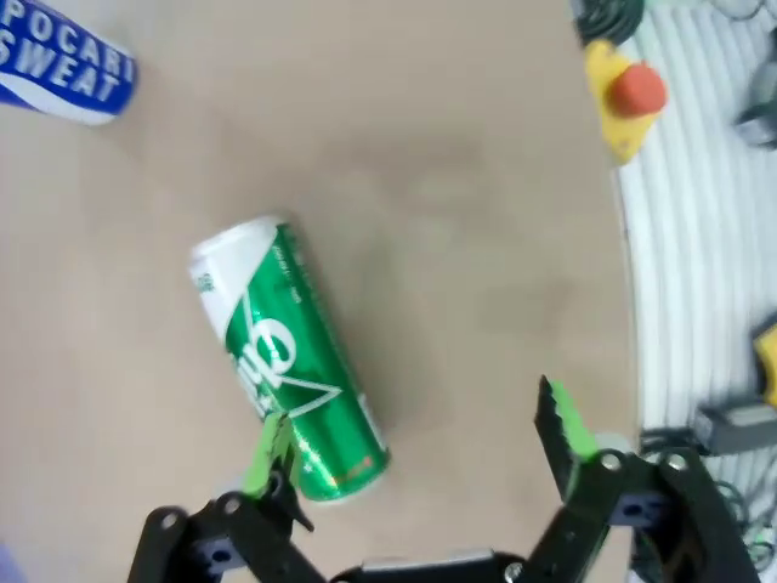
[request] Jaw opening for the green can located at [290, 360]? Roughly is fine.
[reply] about 0.05 m
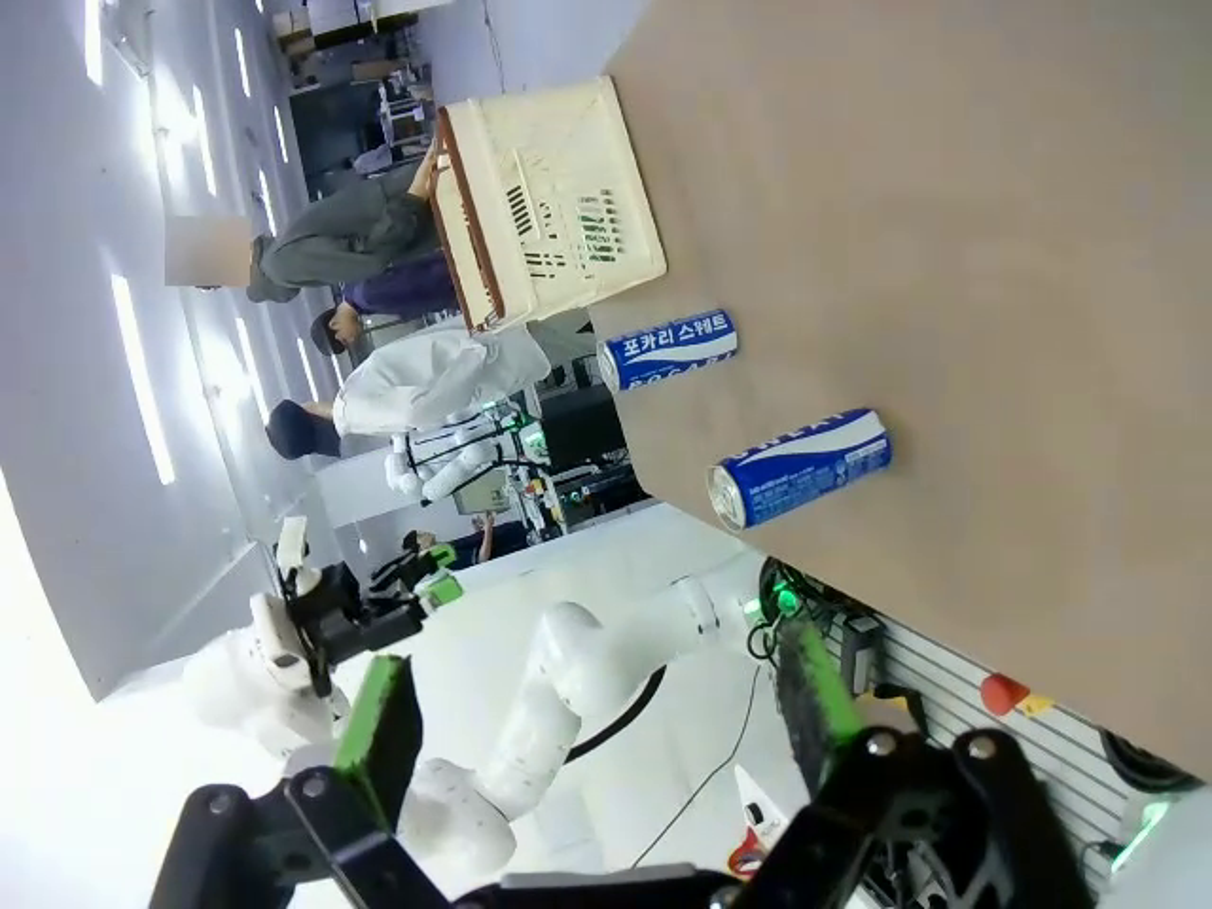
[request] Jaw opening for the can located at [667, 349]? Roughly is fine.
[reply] about 0.05 m
